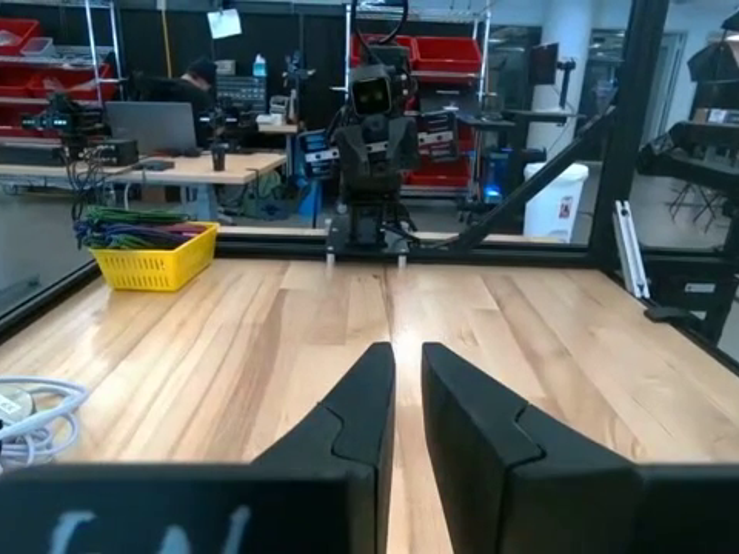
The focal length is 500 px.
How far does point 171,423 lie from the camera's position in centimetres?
37.9

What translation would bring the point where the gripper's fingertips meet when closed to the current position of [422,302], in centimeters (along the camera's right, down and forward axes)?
(5.7, 1.2, 51.6)

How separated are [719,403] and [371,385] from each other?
18.81 inches

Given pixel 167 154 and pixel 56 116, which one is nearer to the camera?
pixel 56 116

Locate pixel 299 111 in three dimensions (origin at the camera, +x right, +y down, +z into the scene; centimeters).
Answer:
(-62.3, -146.8, 442.6)

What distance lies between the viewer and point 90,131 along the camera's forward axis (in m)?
2.084

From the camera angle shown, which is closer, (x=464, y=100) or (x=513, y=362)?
(x=513, y=362)

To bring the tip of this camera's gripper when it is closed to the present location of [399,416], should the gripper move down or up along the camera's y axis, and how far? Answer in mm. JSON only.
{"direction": "down", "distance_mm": 93}

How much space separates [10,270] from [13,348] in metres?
3.024

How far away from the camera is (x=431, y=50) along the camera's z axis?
427.8cm

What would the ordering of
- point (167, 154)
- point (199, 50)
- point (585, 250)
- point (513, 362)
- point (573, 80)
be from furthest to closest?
point (199, 50) → point (573, 80) → point (167, 154) → point (585, 250) → point (513, 362)

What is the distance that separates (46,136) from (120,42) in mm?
2981

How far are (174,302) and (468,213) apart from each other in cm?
356.3

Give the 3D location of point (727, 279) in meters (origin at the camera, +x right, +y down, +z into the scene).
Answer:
(0.551, 0.004, 0.765)

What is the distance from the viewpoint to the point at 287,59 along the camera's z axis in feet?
14.861

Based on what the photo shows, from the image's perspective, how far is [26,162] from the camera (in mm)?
1899

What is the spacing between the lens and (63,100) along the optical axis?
1.956 m

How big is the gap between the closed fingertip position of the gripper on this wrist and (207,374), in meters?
0.379

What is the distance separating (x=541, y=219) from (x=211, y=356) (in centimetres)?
369.5

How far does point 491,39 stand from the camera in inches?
171.46

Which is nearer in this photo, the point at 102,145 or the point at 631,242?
the point at 631,242

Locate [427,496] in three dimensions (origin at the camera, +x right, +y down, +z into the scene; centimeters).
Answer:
(3.8, 14.3, 32.2)

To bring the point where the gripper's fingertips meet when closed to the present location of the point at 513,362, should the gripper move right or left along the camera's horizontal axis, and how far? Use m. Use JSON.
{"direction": "right", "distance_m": 0.133}

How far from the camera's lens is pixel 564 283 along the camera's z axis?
0.707 metres

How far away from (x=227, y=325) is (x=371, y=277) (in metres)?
0.232

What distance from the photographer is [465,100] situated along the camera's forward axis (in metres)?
4.326

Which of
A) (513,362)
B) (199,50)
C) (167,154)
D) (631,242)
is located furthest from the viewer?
(199,50)
